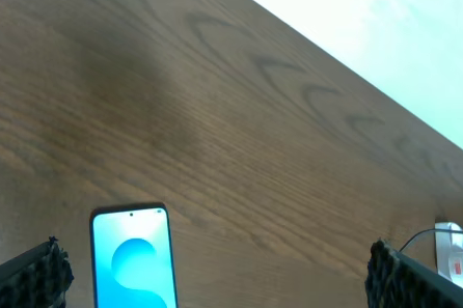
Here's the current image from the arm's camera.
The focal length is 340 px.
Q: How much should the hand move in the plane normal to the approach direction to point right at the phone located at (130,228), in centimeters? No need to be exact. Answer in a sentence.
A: It's 9 cm to the left and 14 cm down in the gripper's frame.
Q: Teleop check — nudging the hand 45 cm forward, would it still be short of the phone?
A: no
